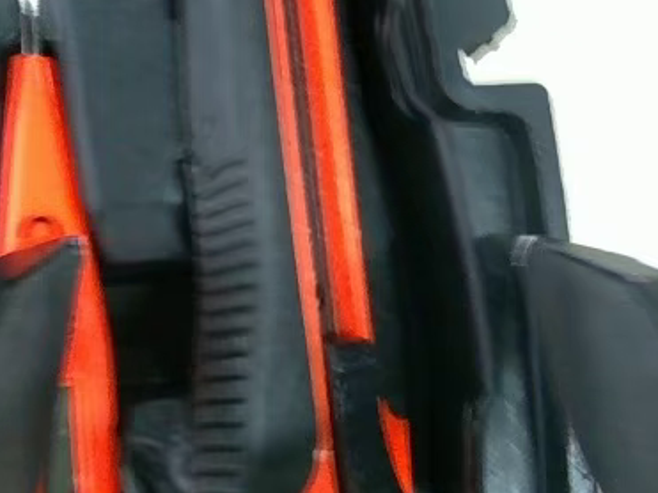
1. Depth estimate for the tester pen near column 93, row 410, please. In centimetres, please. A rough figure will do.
Around 10 centimetres
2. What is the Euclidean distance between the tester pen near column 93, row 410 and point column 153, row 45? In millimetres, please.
Around 56 millimetres
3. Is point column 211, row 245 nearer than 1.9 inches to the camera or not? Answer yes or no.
No
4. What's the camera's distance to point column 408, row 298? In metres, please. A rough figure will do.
Around 0.12 metres
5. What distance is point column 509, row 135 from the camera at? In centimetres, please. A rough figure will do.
Around 11 centimetres
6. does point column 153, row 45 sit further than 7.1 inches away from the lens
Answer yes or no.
No
